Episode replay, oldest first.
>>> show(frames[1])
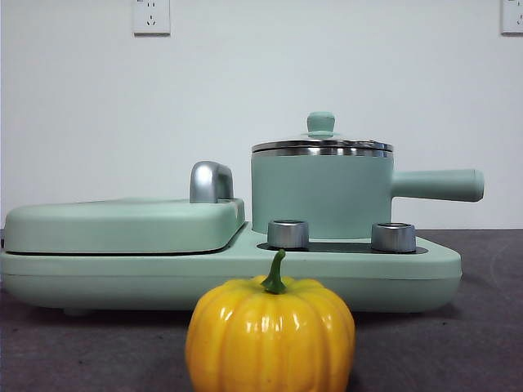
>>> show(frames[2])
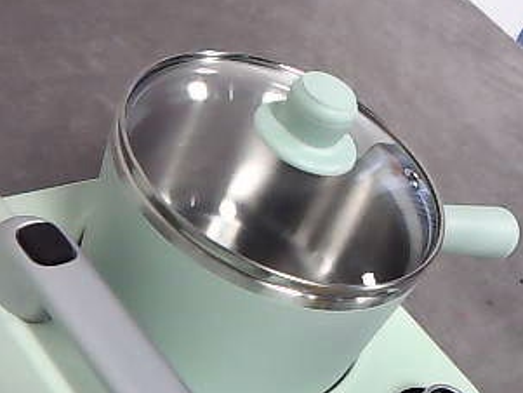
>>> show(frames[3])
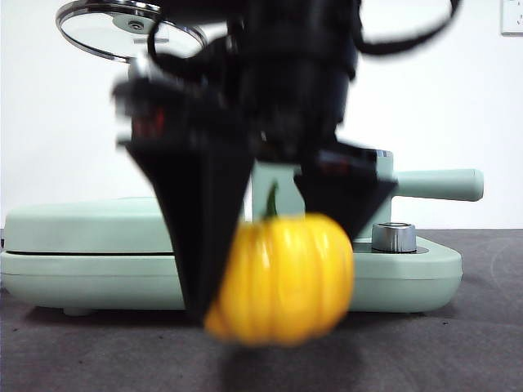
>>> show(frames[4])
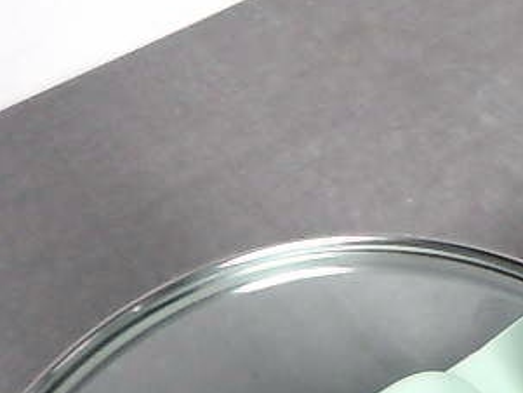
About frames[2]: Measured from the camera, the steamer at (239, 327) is 0.323 m away.
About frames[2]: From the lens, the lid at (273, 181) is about 0.341 m away.
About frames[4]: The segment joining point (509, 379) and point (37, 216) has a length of 0.339 m.
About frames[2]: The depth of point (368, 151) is 0.384 m.
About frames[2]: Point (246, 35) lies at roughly 0.735 m from the camera.
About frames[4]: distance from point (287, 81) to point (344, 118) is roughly 0.060 m
